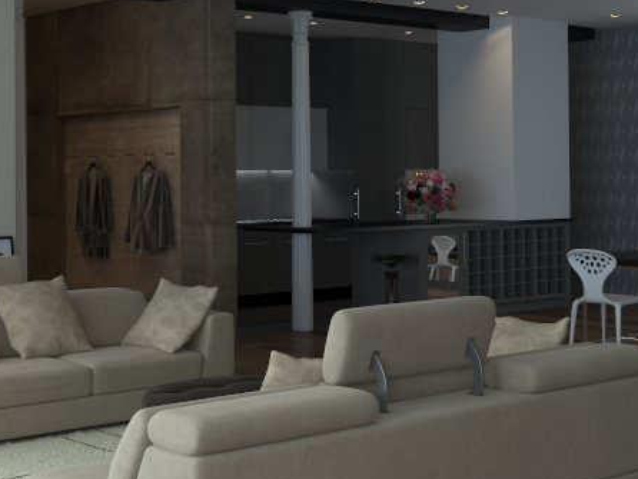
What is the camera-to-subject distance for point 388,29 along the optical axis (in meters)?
13.8

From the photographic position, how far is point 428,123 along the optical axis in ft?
50.3

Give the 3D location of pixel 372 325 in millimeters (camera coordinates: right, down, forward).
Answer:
(181, 291, 4385)

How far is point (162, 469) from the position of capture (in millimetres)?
3806

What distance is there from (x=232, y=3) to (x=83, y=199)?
2.55 meters

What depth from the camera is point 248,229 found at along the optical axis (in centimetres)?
1171

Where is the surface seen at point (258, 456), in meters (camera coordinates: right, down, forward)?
(-0.18, 0.65, 3.84)

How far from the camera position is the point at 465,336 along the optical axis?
474cm

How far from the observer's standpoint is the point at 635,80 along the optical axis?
13878mm

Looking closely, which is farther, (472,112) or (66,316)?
(472,112)

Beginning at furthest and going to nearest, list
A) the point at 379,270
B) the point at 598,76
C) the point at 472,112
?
the point at 598,76 → the point at 472,112 → the point at 379,270

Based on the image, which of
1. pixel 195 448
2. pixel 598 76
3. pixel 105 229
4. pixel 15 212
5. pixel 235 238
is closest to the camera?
pixel 195 448

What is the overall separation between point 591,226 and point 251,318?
166 inches

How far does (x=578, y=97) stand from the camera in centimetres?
1443

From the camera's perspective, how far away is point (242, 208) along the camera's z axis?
14.4 metres

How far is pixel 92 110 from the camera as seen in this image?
11450 millimetres

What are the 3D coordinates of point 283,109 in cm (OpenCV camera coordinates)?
(-40, -147, 1429)

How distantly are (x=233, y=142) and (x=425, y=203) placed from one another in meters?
2.73

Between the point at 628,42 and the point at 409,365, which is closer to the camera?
the point at 409,365

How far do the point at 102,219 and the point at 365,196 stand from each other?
4055mm

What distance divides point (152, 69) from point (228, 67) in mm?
823

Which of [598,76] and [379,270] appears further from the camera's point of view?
[598,76]

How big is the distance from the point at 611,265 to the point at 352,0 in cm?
363
